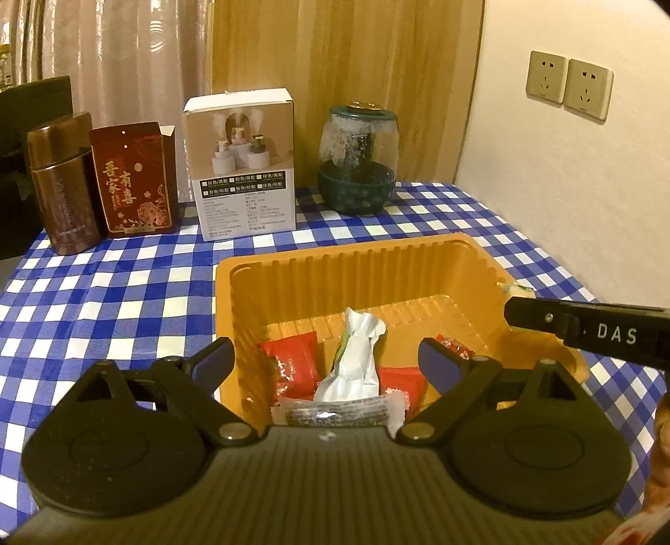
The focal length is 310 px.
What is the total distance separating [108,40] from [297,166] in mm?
1141

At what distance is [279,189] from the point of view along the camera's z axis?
39.6 cm

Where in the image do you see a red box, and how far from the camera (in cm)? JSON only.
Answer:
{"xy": [134, 180], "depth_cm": 35.4}

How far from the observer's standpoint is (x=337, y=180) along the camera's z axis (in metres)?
0.448

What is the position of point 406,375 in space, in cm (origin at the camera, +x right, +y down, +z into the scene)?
(6.2, 8.6, 22.9)

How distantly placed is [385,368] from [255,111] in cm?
30.4

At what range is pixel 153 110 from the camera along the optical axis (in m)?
1.051

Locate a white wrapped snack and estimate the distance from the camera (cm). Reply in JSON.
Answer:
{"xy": [356, 361], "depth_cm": 23.4}

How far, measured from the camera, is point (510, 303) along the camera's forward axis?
0.170m

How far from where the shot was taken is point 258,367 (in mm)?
236

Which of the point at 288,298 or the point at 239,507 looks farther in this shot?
the point at 288,298

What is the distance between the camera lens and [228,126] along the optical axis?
32.8 cm

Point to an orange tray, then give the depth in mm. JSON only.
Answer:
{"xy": [364, 260], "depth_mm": 300}

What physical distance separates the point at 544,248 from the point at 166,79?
1.372 meters

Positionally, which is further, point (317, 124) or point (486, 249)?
point (317, 124)

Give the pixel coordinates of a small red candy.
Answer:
[454,347]

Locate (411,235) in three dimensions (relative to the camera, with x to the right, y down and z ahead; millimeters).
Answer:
(125, -43, 452)

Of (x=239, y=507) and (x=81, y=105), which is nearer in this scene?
(x=239, y=507)

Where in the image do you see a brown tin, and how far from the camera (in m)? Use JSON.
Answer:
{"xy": [63, 185], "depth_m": 0.300}

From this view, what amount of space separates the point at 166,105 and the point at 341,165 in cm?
106.9

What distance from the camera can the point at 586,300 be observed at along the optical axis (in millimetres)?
341

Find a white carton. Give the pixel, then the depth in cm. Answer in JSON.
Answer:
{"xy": [243, 164], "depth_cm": 36.2}

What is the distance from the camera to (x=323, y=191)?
480mm
